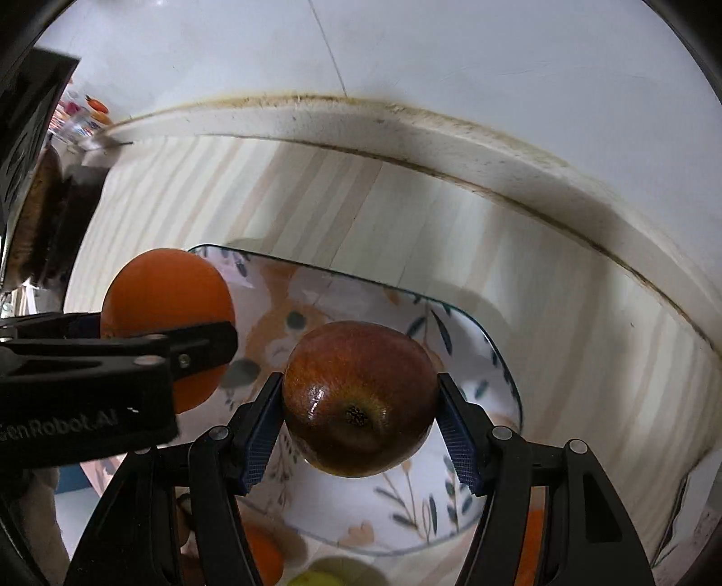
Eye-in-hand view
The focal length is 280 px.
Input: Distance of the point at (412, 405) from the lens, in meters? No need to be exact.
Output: 0.08 m
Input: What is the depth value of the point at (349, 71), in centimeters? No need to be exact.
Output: 12 cm
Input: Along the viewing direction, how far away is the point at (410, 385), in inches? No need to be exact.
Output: 3 in
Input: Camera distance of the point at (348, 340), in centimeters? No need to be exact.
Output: 9 cm
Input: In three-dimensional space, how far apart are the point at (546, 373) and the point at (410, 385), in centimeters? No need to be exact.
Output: 10 cm
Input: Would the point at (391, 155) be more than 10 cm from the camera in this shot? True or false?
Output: true
